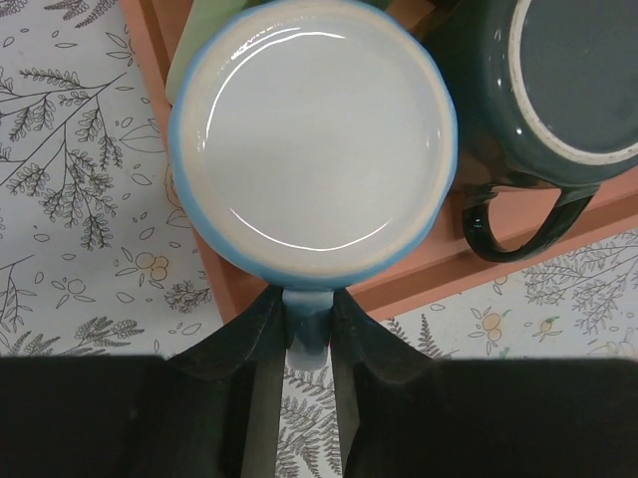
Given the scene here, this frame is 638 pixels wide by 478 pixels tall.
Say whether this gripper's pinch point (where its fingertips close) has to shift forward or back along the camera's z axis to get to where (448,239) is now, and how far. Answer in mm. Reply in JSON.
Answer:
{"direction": "forward", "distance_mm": 69}

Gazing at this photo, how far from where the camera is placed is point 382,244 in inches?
4.15

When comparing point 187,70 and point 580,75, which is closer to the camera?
point 187,70

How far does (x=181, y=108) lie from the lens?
0.099 m

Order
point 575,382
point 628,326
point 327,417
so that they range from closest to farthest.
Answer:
point 575,382 < point 327,417 < point 628,326

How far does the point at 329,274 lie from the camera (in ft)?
0.345

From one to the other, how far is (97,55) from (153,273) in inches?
4.32

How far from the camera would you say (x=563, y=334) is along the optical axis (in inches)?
10.47

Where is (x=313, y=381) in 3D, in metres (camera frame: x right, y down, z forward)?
(0.001, 0.084, 0.235)

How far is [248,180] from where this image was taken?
0.331 feet

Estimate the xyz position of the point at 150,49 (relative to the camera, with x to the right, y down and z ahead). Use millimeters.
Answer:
(-65, -78, 155)

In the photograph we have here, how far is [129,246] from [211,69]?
0.133 meters

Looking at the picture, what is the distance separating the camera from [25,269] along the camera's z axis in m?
0.194

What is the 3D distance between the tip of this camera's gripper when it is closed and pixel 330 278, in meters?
0.045

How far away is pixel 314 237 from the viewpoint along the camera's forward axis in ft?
0.339

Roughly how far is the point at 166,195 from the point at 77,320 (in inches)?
3.18

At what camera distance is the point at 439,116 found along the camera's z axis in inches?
4.09

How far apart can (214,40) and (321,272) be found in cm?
6.6

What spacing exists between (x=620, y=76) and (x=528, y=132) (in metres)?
0.037

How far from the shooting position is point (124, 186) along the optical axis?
0.645 ft

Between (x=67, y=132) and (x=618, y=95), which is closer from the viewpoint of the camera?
(x=618, y=95)

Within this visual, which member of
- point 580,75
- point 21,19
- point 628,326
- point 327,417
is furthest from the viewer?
point 628,326

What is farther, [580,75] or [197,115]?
[580,75]

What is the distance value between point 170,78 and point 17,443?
0.129m

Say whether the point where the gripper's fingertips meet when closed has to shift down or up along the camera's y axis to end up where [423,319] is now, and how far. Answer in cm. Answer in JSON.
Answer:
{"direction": "down", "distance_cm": 3.0}

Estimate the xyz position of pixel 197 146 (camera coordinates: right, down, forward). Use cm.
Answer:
(-2.9, -2.4, 10.0)

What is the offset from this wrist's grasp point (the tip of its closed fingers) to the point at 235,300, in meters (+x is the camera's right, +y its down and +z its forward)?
(-0.034, 0.009, 0.035)
